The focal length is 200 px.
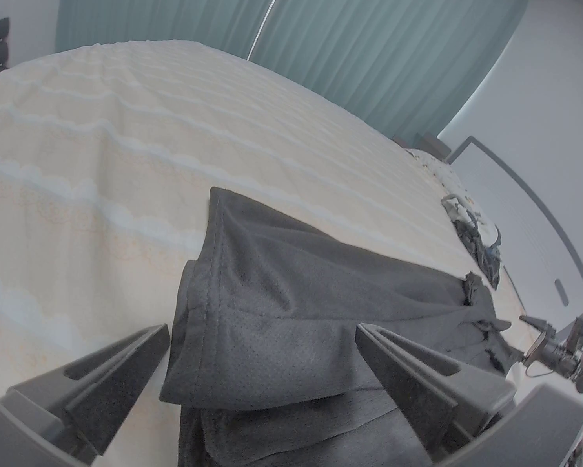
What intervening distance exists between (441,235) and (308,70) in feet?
4.457

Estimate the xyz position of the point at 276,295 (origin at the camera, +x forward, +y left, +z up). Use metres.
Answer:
(0.115, 0.008, -0.036)

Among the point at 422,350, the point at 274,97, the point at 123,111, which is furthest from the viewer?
the point at 274,97

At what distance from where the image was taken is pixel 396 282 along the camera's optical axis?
194 millimetres

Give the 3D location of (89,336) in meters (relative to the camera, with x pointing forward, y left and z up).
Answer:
(0.055, 0.084, -0.045)

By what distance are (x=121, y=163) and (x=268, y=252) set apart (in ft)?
0.419

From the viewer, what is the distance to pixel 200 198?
138mm

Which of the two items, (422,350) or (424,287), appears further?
(424,287)

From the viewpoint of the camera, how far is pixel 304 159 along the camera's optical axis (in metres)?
0.276

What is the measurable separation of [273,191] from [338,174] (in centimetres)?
15.3

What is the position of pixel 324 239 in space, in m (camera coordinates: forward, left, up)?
(0.163, -0.026, -0.005)

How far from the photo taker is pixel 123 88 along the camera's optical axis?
0.576 ft

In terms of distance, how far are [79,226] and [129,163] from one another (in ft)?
0.215

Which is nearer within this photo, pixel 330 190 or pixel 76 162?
pixel 76 162

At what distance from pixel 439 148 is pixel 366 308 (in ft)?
6.467

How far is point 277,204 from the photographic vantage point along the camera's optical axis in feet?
0.591

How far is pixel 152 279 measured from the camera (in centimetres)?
8.7

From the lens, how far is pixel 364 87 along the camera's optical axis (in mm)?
1283

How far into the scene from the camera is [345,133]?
55.8 cm

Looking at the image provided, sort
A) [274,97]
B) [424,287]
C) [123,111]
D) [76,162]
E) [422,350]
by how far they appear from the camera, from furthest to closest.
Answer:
[274,97] → [424,287] → [123,111] → [76,162] → [422,350]

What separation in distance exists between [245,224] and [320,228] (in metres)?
0.081

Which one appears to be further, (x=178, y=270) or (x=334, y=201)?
(x=334, y=201)

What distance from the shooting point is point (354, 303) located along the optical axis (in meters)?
0.142
